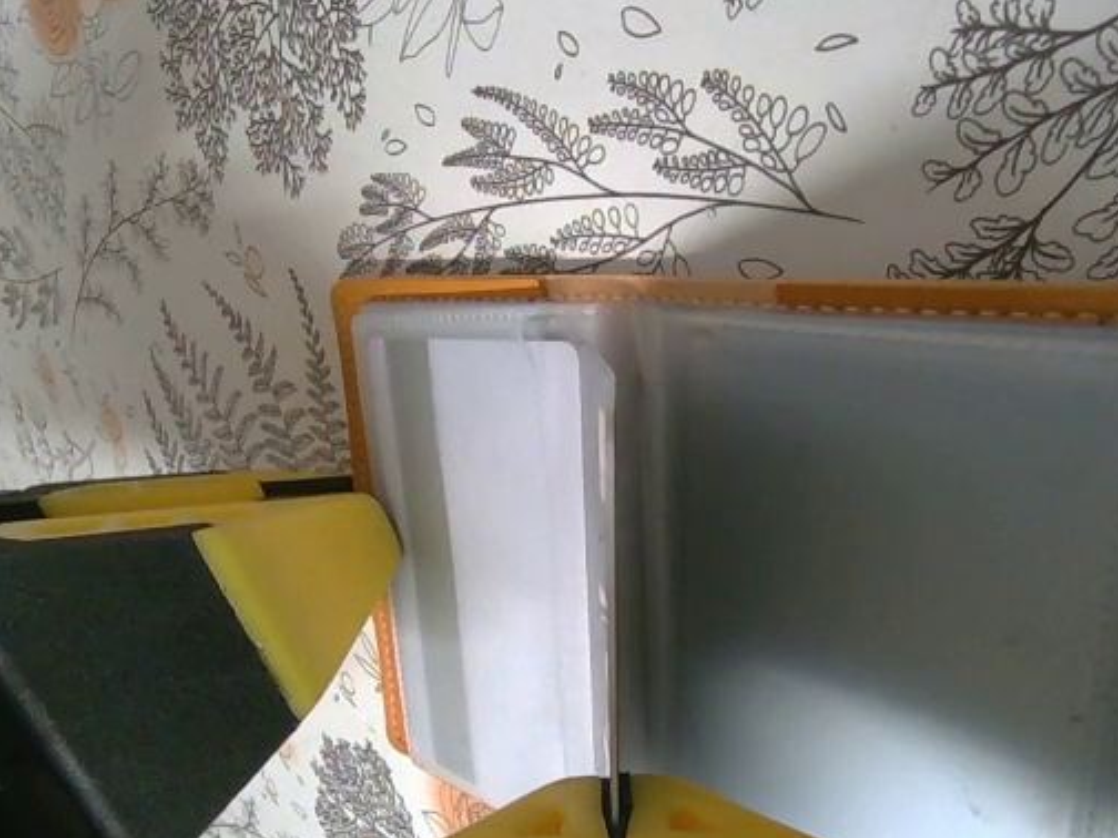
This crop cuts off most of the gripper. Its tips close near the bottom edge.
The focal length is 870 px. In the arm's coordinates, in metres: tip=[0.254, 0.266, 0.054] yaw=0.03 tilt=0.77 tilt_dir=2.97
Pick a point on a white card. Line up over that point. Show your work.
White card: at (511, 559)
Going straight down, the gripper lands at: (789, 695)
Error right in the picture ≈ -0.053 m
Error up in the picture ≈ 0.008 m
Picture right, in the arm's axes = (cos(yaw), sin(yaw)) = (cos(0.03), sin(0.03)) = (1.000, 0.030)
Picture up, in the arm's axes = (-sin(yaw), cos(yaw)) = (-0.030, 1.000)
Move = error right × picture right + error up × picture up = -0.053 × (1.000, 0.030) + 0.008 × (-0.030, 1.000) = (-0.053, 0.006) m
Goal = tip + move = (0.254, 0.266) + (-0.053, 0.006) = (0.201, 0.272) m
Distance to move = √((-0.053)² + 0.006²) = 0.053 m
Lined up before moving (within 0.02 m)? 0.053 ≥ 0.02, so no
